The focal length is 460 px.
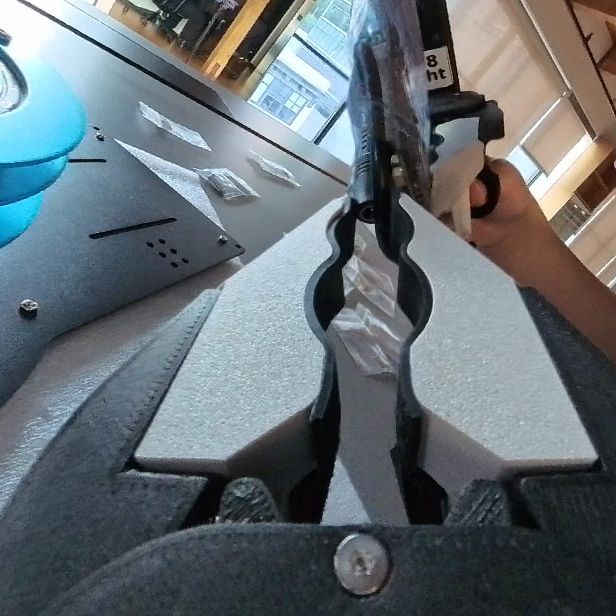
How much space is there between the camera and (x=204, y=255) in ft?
0.896

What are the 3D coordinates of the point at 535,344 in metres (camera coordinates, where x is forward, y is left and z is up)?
(0.078, -0.041, -0.006)

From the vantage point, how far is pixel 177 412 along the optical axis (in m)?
0.078

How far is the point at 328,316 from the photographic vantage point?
0.108 m

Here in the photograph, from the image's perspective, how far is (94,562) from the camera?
0.063 meters

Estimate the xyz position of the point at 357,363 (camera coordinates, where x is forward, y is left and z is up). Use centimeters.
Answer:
(31.2, -3.6, -3.3)

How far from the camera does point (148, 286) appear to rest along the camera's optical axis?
0.223 metres

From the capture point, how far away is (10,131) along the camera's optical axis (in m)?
0.112

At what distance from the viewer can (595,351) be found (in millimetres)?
76

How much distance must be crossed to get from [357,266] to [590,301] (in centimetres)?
21.4

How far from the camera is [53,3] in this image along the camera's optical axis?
49.4 cm

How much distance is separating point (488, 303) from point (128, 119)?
37.9 centimetres

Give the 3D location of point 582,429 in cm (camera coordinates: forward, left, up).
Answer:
(6.6, -4.1, -1.7)

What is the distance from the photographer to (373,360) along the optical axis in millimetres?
328
